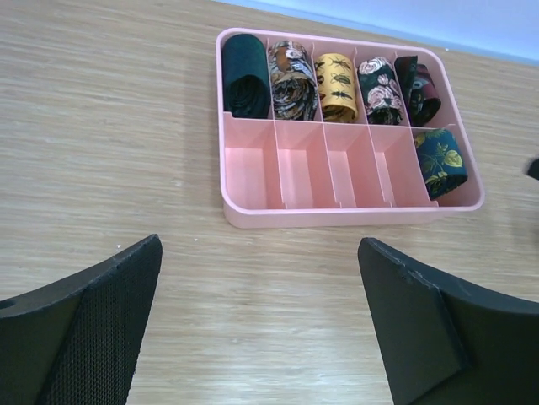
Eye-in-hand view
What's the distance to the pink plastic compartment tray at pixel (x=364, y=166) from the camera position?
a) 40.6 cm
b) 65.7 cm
a
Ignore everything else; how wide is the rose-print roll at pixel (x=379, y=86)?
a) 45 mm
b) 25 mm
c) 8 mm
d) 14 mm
a
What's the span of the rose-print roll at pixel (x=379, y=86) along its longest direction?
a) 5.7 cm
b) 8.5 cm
b
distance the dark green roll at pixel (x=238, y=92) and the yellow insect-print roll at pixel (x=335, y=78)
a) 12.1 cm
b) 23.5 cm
a
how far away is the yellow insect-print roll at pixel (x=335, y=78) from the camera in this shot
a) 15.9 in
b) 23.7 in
a
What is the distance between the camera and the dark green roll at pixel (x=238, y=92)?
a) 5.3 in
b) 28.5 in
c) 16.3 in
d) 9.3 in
c
